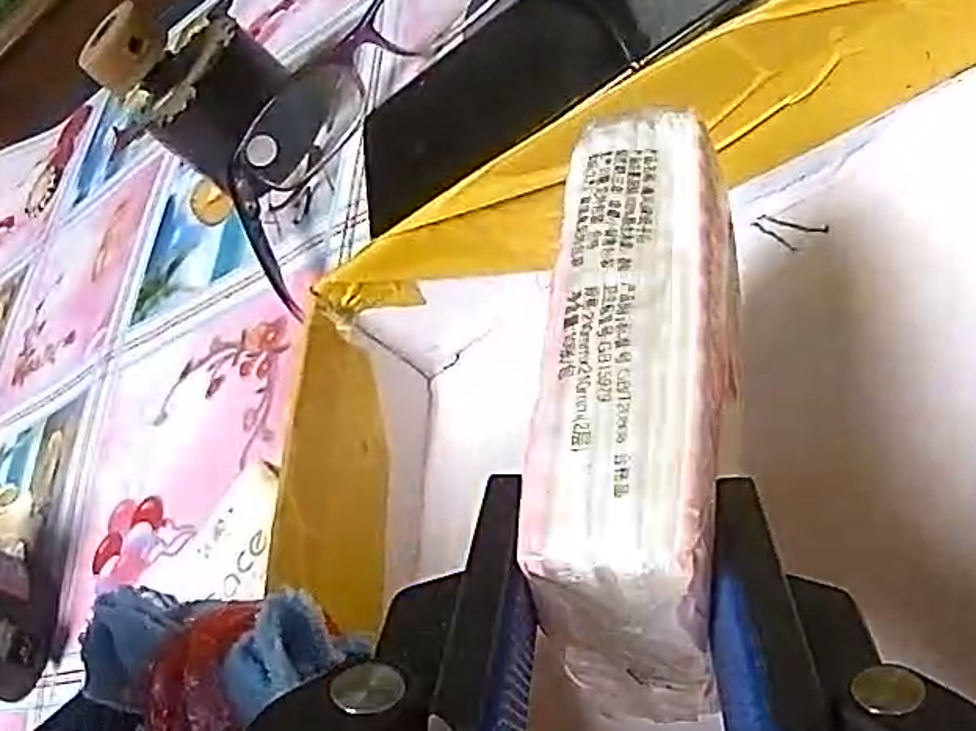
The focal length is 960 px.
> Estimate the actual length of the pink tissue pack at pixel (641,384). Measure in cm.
It measures roughly 8.8 centimeters.
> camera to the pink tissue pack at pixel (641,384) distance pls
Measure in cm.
11.3 centimeters from the camera.
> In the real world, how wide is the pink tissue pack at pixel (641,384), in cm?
About 2.2 centimeters, judging by the image.
